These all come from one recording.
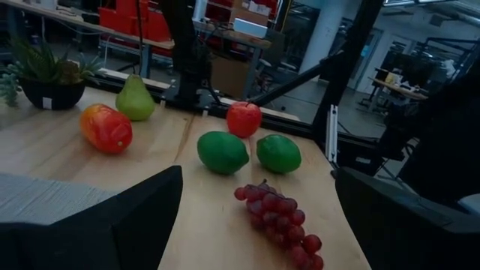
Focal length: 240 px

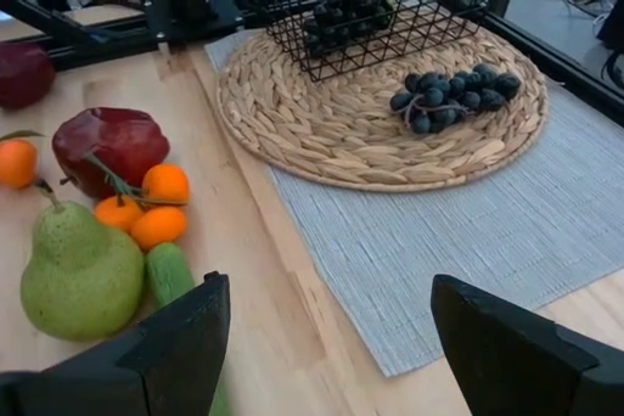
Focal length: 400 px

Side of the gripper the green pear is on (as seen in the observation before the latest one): left
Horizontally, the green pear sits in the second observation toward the left.
